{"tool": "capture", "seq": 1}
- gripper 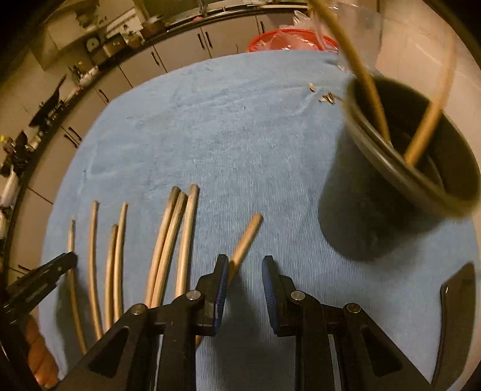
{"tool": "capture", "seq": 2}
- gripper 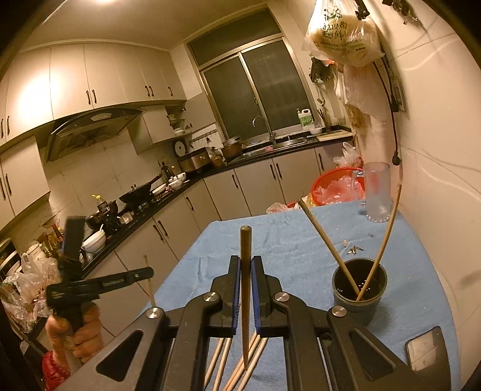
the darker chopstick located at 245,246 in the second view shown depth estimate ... 11 centimetres
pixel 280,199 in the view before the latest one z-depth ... 15 centimetres
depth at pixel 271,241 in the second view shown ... 53 centimetres
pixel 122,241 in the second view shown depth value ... 94 centimetres
